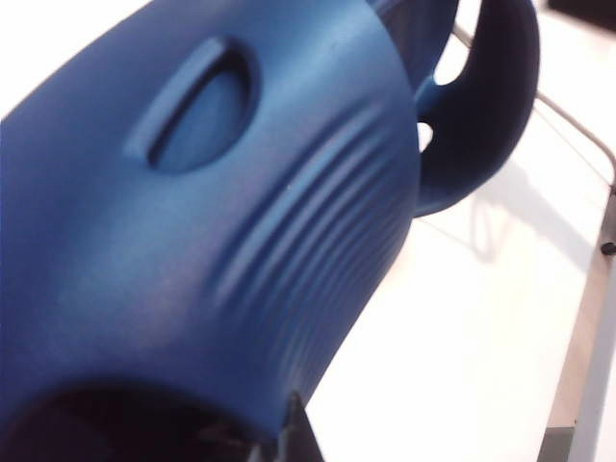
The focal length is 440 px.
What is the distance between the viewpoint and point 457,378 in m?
0.276

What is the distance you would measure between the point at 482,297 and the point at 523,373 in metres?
0.063

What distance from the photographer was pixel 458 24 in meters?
0.391

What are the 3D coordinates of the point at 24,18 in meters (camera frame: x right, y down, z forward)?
(-0.120, -0.088, 0.179)

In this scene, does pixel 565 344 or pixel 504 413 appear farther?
pixel 565 344

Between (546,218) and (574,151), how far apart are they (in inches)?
5.12

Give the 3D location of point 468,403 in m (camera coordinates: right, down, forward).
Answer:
(0.095, 0.108, 0.275)

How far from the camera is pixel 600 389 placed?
1.294 ft

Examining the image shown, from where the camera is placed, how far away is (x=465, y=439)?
10.43 inches

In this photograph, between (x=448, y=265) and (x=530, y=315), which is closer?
(x=448, y=265)

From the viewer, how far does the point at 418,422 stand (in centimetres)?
24.7

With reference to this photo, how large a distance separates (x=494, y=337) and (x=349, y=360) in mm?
133

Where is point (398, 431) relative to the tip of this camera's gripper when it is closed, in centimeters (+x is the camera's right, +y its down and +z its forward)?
(5.4, 7.0, 14.2)

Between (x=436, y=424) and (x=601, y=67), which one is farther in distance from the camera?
(x=601, y=67)

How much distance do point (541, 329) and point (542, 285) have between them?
0.130ft

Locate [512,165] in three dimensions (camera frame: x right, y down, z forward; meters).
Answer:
(0.174, -0.060, 0.390)

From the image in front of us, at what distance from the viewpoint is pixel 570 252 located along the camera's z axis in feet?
1.347

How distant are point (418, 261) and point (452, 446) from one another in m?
0.110

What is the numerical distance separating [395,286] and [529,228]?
0.182 m

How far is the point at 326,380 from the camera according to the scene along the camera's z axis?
0.719 feet

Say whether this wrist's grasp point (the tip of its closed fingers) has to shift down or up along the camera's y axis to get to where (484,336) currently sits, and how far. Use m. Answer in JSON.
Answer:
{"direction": "down", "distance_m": 0.034}

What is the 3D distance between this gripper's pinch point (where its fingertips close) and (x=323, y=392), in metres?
0.129

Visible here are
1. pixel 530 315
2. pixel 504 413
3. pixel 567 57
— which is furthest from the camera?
pixel 567 57

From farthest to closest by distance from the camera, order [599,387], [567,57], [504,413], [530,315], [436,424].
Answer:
[567,57] > [599,387] > [530,315] > [504,413] > [436,424]

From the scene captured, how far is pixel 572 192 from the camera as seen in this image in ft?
1.469

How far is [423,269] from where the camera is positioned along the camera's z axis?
285 millimetres
